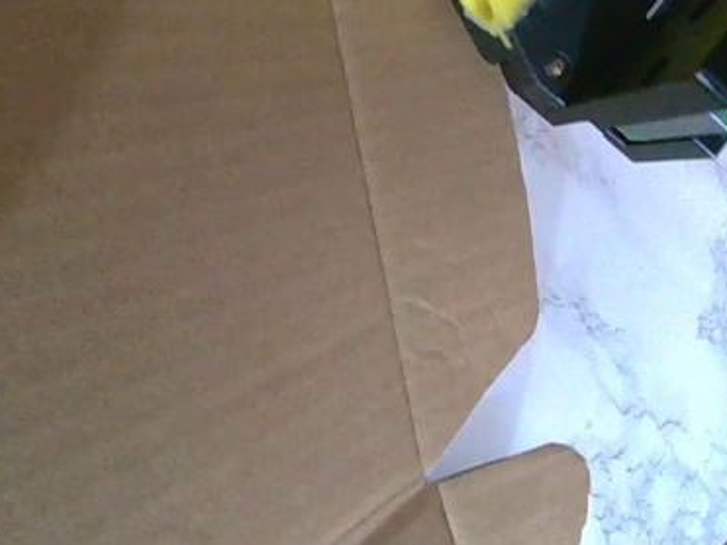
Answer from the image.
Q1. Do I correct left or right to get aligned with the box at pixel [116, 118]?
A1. left

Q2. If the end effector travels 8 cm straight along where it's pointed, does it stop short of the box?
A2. no

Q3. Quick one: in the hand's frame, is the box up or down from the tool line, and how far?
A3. 1.5 cm up

